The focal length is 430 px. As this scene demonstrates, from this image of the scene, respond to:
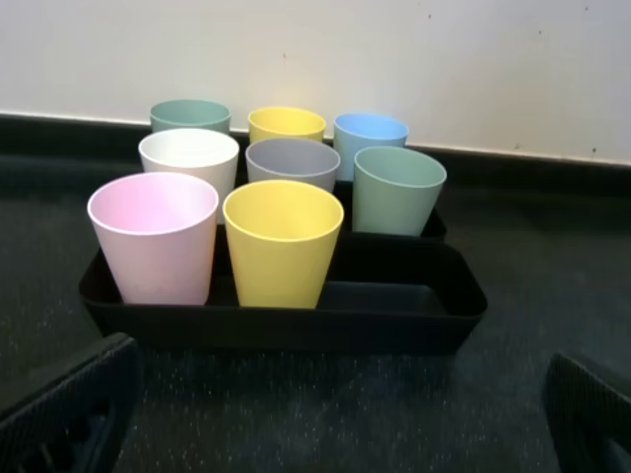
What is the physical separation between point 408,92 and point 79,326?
37.7cm

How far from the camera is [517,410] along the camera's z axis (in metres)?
0.264

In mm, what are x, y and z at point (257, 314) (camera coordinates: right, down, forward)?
(-36, 48, 261)

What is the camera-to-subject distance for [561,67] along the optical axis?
1.480ft

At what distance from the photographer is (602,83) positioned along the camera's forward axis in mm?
464

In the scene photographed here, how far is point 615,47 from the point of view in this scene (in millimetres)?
443

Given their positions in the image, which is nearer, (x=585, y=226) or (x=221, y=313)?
(x=221, y=313)

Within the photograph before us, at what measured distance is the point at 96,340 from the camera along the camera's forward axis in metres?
0.279

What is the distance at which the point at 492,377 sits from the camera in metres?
0.283

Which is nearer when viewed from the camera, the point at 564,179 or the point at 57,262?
the point at 57,262

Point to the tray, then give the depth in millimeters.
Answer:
[342,322], 269 millimeters

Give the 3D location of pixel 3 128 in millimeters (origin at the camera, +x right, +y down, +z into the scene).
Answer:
(-337, -117, 459)

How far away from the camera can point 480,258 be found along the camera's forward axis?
397 mm

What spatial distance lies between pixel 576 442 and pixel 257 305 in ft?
0.701

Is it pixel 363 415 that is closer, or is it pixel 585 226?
pixel 363 415

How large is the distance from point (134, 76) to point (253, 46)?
0.129 metres

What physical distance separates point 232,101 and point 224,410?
0.326 meters

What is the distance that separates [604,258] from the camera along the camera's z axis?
422 millimetres
